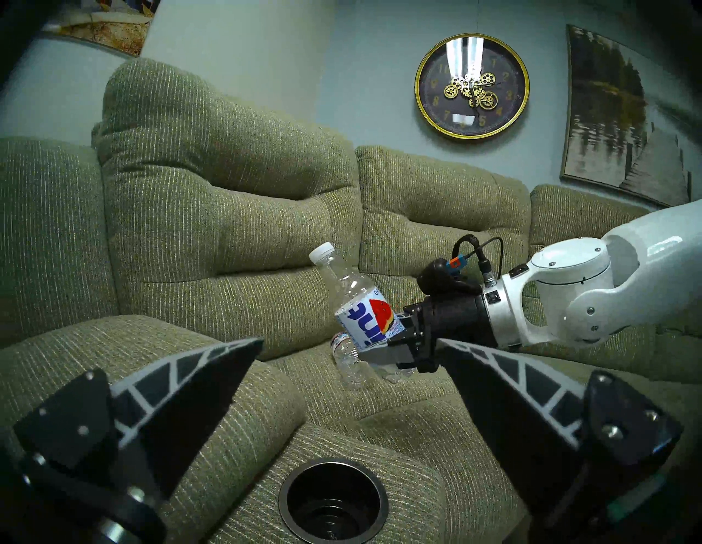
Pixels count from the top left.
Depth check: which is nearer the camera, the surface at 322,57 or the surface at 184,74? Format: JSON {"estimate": "surface at 184,74"}
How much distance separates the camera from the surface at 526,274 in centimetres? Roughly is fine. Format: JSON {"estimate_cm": 26}
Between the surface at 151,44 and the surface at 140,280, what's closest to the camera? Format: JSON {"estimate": "surface at 140,280"}
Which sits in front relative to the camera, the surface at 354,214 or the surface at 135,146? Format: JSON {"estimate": "surface at 135,146"}
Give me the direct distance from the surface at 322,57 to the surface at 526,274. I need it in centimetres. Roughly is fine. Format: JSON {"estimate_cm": 187}
